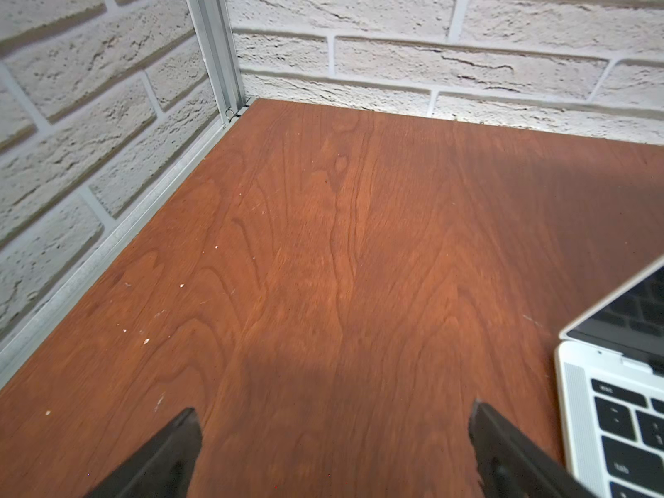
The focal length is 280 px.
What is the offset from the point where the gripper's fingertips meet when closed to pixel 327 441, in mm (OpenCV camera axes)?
(-5, 43, 52)

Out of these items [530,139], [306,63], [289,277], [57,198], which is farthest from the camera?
[306,63]

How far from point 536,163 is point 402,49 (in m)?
0.20

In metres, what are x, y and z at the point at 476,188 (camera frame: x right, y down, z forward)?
(0.144, -0.056, 0.275)

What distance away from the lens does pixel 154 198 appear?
332mm

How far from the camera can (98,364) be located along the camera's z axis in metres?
0.18

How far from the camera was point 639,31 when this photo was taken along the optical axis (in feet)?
0.93

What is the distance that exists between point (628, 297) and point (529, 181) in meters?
0.17

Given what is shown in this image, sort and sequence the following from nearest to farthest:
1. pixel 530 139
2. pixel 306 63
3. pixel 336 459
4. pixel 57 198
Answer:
pixel 336 459 < pixel 57 198 < pixel 530 139 < pixel 306 63

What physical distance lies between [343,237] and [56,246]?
24.7 cm

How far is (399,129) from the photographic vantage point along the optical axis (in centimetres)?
34.7

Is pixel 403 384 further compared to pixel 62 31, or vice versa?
pixel 62 31

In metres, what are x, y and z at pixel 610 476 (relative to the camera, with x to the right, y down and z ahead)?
(0.132, 0.101, 0.126)

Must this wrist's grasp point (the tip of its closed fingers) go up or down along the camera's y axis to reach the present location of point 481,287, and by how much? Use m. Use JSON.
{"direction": "up", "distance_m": 0.026}

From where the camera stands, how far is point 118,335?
189mm

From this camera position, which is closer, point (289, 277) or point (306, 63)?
point (289, 277)

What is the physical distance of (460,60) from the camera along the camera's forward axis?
0.34m

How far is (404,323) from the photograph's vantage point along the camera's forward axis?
187mm

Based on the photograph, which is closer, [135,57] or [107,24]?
[107,24]

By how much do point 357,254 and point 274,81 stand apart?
310 mm

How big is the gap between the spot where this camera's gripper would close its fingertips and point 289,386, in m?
0.08

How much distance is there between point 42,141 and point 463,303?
0.34 meters

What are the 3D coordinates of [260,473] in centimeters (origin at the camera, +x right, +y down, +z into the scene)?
(-3.6, 10.6, 13.8)

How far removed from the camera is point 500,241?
0.23 meters

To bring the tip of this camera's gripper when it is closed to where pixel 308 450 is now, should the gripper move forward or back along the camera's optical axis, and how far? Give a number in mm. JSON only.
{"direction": "forward", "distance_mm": 50}

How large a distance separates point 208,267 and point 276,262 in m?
0.05

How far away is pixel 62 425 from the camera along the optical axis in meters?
0.16
